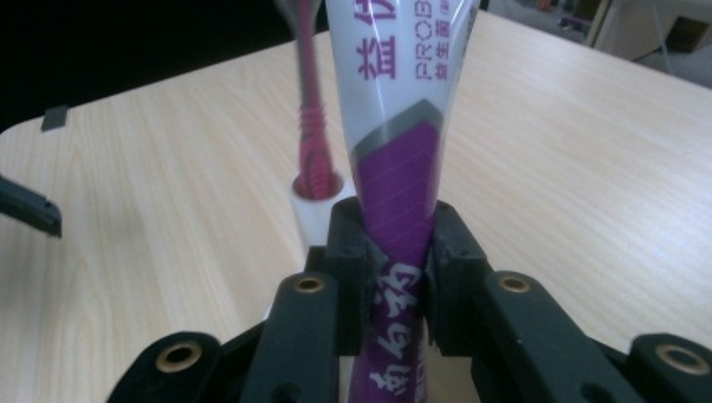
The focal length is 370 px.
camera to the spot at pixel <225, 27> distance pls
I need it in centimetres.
Approximately 50.1 cm.
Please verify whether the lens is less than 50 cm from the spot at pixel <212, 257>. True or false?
True.
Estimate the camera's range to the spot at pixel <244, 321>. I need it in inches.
The depth is 8.1 in.
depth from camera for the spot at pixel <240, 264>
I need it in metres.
0.234 m from the camera.
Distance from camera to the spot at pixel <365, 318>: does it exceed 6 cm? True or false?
True.
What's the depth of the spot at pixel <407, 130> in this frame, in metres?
I'd estimate 0.077 m.
